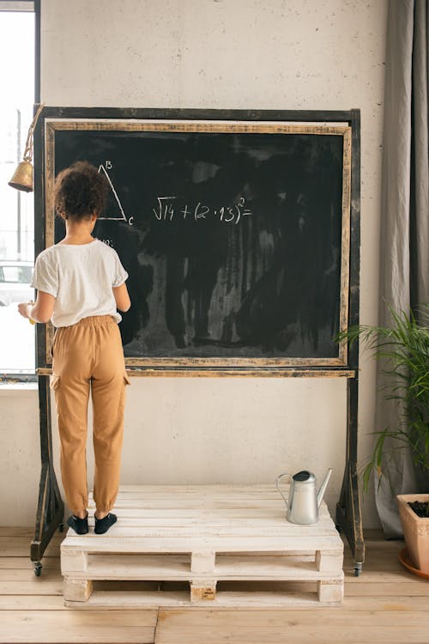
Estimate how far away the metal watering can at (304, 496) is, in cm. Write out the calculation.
Edge pixels: (304, 470), (304, 525)
Real size ≈ 21.5 cm
Size in the image = 525 − 470 = 55 px
Focal length ≈ 560 px
Depth = focal length × real size / size in the image = 560 × 21.5 / 55 = 218.9 cm
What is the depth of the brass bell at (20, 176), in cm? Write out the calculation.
Edge pixels: (24, 160), (24, 192)
Real size ≈ 13.2 cm
Size in the image = 192 − 160 = 32 px
Depth = focal length × real size / size in the image = 560 × 13.2 / 32 = 231.0 cm
